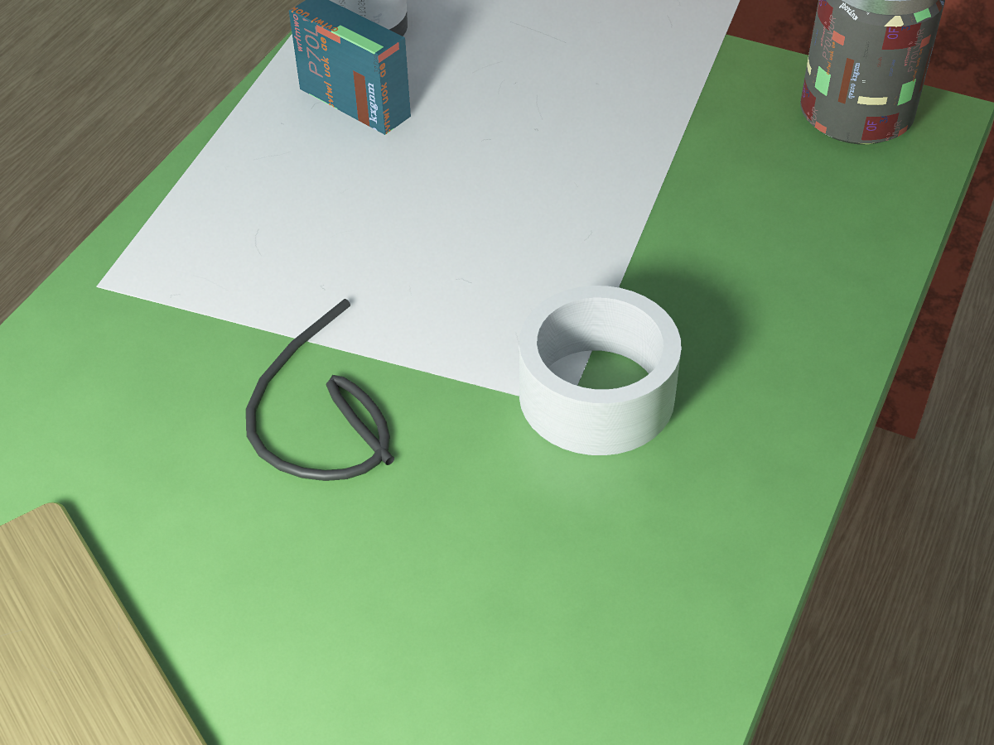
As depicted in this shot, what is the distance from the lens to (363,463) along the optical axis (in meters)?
0.84

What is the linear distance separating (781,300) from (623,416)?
0.18m

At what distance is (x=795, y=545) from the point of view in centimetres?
80.3

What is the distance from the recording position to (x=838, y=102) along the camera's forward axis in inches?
40.07

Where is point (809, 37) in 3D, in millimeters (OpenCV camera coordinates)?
(335, -358, 1505)

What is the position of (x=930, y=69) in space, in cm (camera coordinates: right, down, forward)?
(45.2, -31.7, 146.7)

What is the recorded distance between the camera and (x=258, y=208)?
1.00 m

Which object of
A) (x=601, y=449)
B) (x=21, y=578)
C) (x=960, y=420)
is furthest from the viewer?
(x=960, y=420)

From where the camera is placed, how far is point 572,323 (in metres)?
0.88

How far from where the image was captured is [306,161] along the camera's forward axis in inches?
40.87

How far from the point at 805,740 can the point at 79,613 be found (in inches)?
40.18

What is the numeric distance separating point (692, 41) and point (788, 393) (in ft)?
1.24

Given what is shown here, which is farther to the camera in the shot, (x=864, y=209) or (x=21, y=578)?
(x=864, y=209)

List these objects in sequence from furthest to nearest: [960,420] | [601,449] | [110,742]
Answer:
[960,420] → [601,449] → [110,742]

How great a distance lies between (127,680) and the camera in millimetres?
737

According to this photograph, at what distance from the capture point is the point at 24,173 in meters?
2.24

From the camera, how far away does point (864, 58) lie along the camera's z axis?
983 millimetres

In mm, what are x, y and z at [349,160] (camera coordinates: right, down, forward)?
(-109, -157, 1038)

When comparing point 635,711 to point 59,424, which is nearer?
point 635,711

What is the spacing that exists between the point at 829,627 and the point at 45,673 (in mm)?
1125

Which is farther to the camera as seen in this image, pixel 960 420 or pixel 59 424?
pixel 960 420

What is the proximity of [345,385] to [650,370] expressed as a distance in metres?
0.19

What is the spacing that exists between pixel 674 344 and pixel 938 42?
2.504ft
